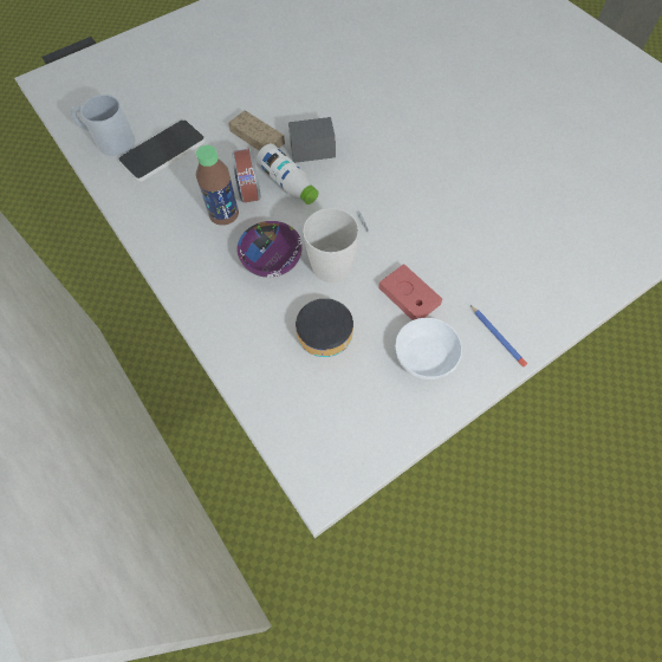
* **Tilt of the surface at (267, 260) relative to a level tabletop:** 0 deg
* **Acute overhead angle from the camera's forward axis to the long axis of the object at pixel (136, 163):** 49 deg
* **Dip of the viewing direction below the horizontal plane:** 63 deg
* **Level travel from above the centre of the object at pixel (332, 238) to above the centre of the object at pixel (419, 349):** 212 millimetres
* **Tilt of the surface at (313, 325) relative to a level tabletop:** 0 deg
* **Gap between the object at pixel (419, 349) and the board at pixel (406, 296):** 9 millimetres
